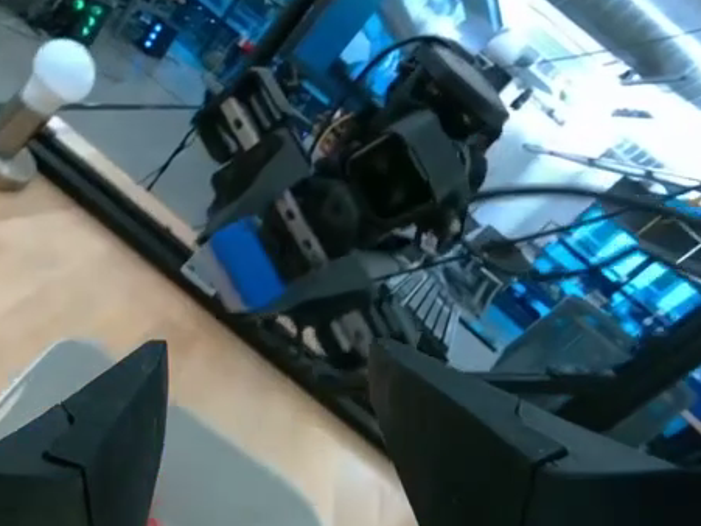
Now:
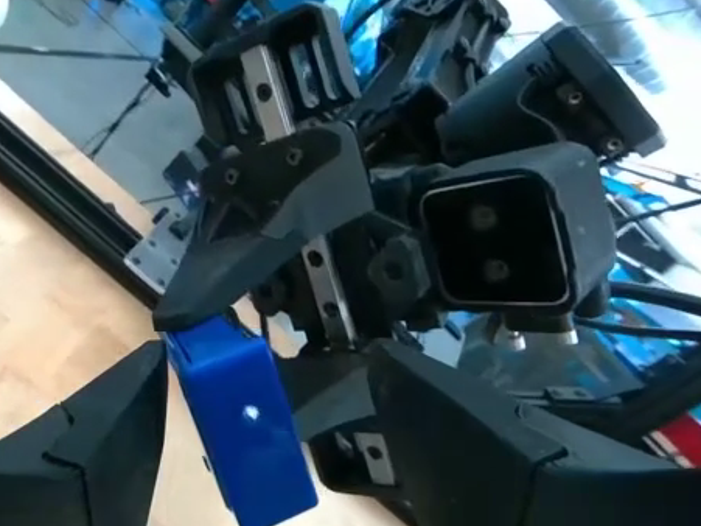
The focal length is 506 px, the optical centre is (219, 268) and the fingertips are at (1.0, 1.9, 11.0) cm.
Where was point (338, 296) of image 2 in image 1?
[310, 236]
